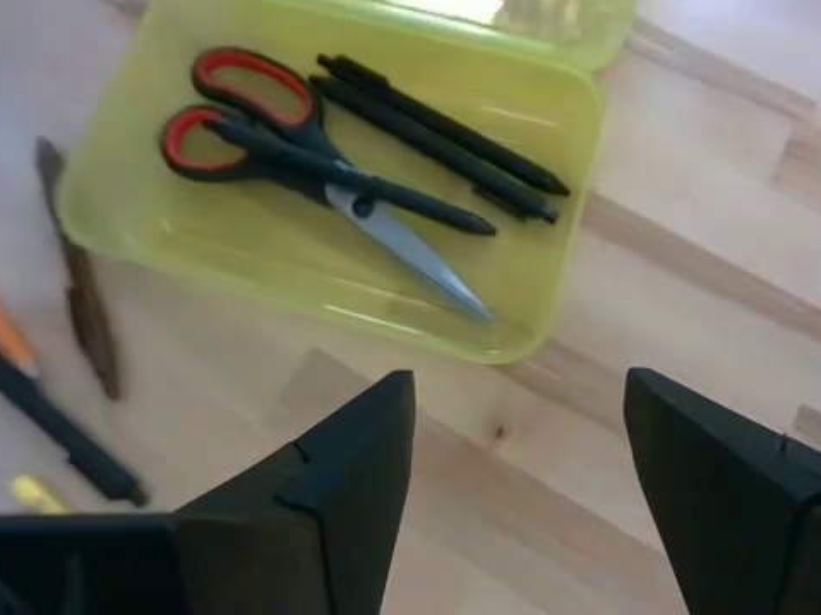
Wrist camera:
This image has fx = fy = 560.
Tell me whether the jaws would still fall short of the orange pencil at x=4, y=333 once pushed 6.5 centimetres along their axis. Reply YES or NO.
YES
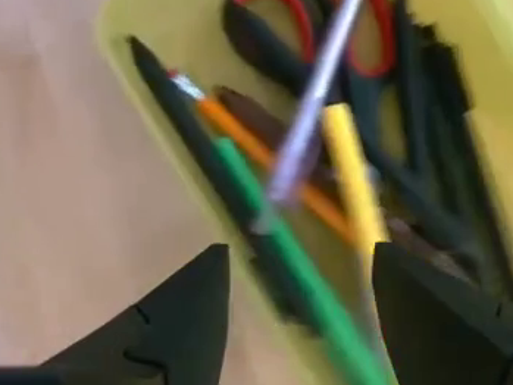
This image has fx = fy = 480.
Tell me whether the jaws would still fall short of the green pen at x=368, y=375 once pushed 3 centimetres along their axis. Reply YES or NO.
YES
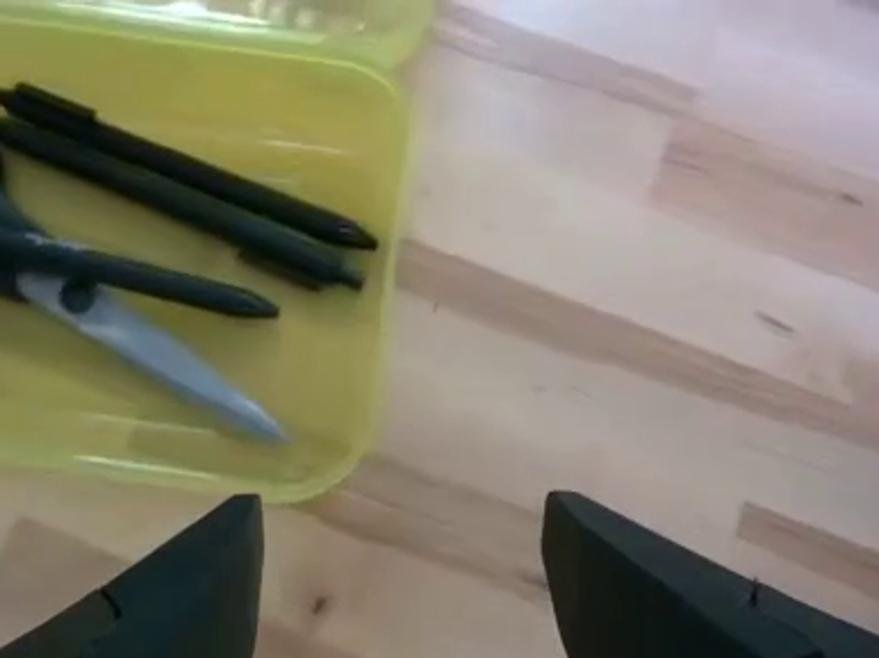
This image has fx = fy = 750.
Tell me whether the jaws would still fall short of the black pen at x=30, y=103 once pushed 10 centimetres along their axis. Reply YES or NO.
YES
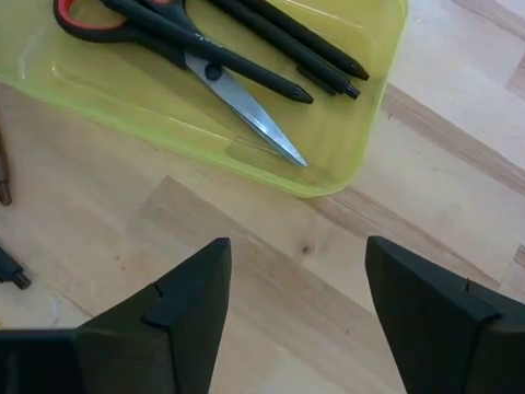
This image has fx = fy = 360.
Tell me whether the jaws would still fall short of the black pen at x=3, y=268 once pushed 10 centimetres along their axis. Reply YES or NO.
NO
